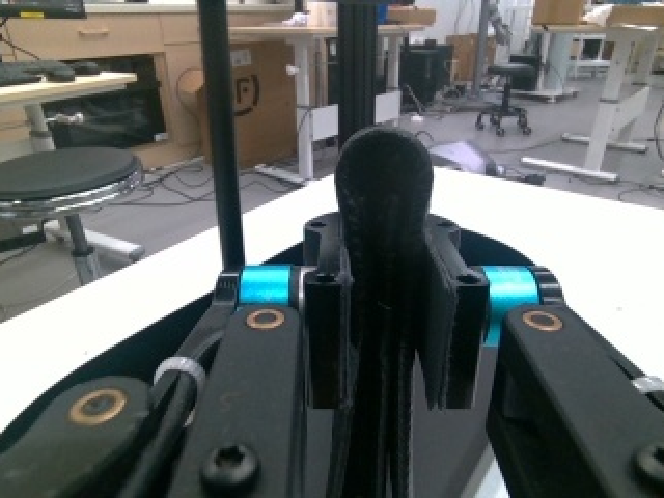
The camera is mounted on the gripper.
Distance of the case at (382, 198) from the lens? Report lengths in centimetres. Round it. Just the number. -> 9
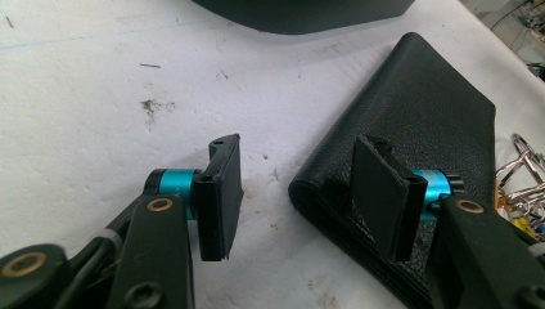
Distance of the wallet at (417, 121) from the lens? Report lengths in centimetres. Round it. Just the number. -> 16
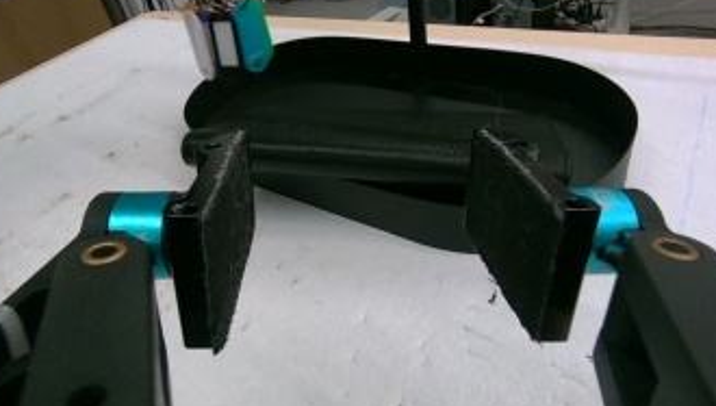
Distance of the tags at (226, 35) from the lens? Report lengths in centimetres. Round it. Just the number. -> 29
